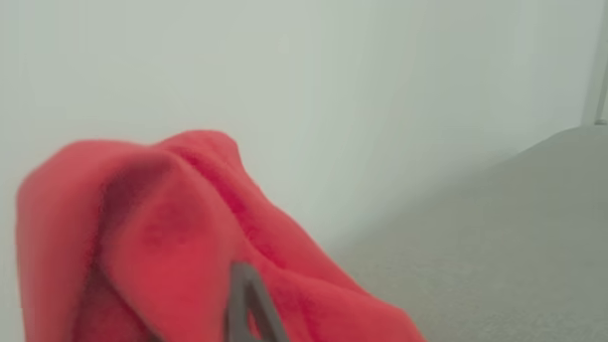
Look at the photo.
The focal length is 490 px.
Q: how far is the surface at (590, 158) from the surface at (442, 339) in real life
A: 0.619 meters
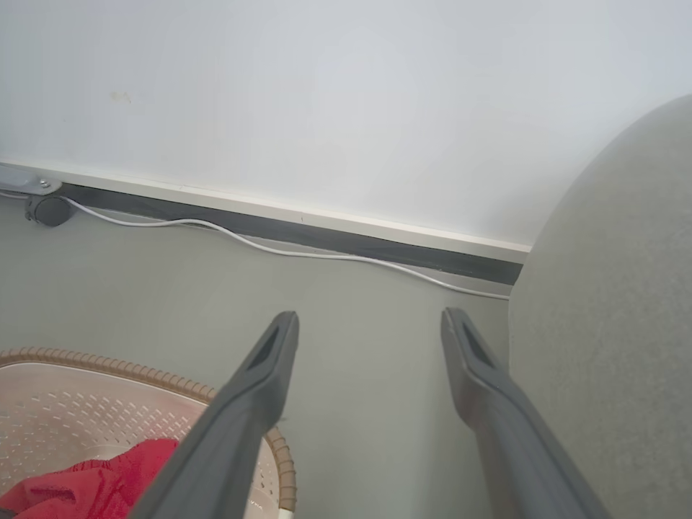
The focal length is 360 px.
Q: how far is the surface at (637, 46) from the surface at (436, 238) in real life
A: 0.301 meters
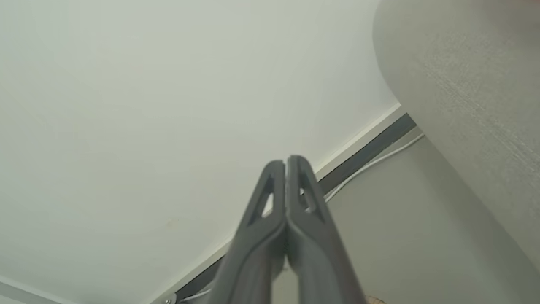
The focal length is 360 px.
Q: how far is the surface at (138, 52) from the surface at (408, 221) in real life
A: 0.533 meters
